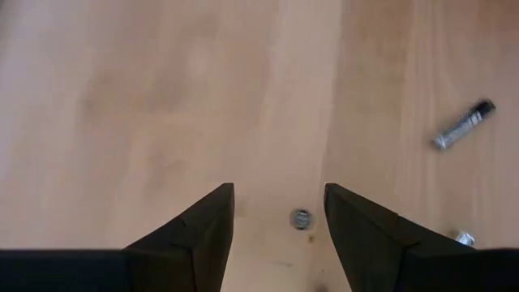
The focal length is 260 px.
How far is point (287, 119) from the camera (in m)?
0.188
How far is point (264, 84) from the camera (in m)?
0.195
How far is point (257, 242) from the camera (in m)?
0.176
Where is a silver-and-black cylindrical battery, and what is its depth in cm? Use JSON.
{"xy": [483, 109], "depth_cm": 16.8}
